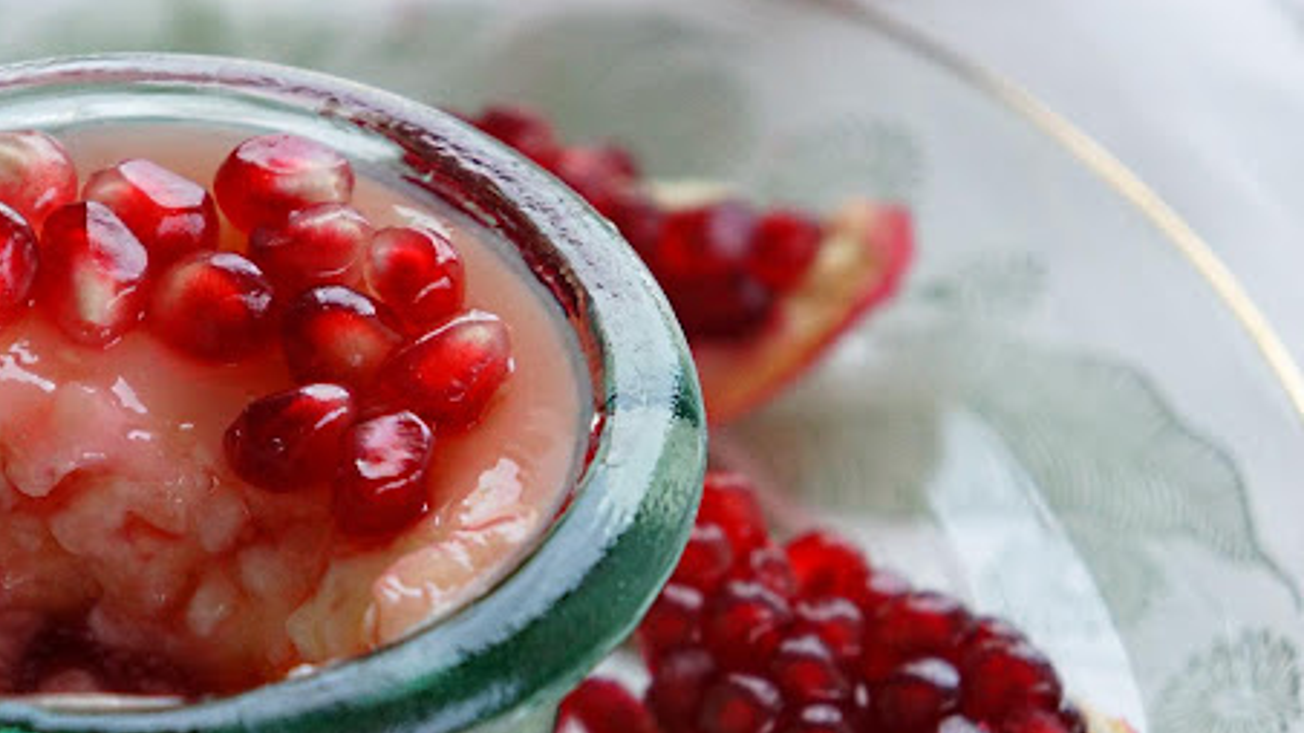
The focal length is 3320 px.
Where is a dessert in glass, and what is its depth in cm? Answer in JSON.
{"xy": [142, 567], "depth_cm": 23.6}
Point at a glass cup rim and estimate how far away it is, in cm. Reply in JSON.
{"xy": [203, 731], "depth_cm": 20.4}
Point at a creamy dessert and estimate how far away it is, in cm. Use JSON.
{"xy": [139, 411], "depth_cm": 23.2}
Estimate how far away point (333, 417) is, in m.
0.225
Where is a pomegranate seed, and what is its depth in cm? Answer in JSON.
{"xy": [90, 275], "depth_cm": 23.3}
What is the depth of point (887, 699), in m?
0.266
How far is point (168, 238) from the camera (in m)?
0.238
